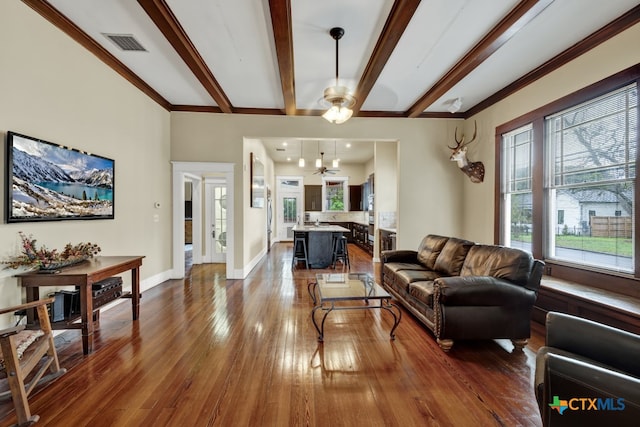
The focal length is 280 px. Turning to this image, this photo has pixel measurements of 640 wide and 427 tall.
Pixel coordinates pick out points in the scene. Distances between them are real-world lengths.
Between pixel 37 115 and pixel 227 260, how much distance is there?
3.18 metres

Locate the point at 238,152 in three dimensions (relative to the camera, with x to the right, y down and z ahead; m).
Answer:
(-1.50, -1.12, 5.11)

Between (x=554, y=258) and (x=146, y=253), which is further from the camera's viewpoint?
(x=146, y=253)

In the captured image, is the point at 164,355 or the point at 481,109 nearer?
the point at 164,355

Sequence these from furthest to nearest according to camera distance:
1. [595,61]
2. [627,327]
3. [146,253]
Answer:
[146,253] → [595,61] → [627,327]

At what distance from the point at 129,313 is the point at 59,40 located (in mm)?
3056

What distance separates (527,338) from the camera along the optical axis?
2555mm

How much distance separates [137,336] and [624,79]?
17.8ft

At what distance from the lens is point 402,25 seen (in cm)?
268

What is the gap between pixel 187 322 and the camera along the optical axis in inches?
124

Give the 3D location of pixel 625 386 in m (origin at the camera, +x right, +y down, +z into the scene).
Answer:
(1.17, 0.67, 1.07)

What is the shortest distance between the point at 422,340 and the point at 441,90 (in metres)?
3.48

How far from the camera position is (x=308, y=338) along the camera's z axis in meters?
2.76

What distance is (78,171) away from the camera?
2.98 metres

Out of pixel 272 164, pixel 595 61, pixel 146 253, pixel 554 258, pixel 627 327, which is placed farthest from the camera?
pixel 272 164

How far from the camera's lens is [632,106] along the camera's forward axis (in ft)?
8.79

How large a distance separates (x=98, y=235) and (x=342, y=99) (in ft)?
10.9

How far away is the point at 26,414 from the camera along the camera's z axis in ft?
5.38

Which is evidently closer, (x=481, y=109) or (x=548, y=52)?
(x=548, y=52)

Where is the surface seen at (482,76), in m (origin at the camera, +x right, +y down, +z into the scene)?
(2.27, -1.91, 3.88)

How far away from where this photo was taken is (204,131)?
5.09m

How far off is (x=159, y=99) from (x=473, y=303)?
5.27 meters

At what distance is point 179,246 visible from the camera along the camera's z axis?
5.05m
